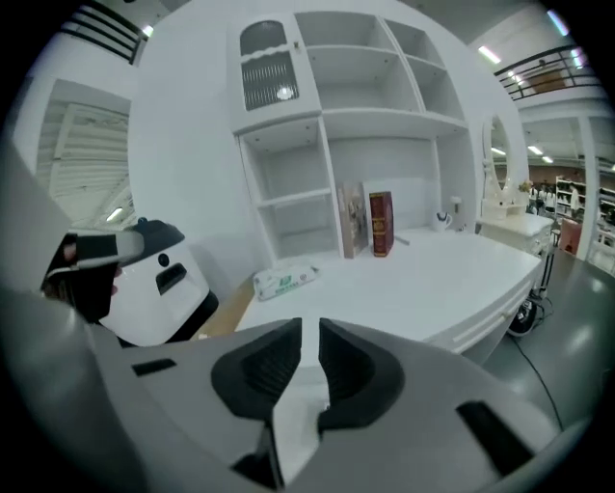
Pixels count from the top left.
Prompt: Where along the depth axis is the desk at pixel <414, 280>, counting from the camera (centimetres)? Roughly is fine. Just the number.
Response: 33

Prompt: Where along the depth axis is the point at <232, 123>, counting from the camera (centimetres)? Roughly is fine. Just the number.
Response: 37

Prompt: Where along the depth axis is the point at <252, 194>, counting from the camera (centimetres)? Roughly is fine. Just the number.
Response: 47

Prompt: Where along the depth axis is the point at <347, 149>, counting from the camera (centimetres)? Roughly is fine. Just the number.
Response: 62

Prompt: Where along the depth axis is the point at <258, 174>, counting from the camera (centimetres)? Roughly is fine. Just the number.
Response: 53

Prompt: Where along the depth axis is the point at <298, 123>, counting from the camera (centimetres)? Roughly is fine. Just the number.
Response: 40

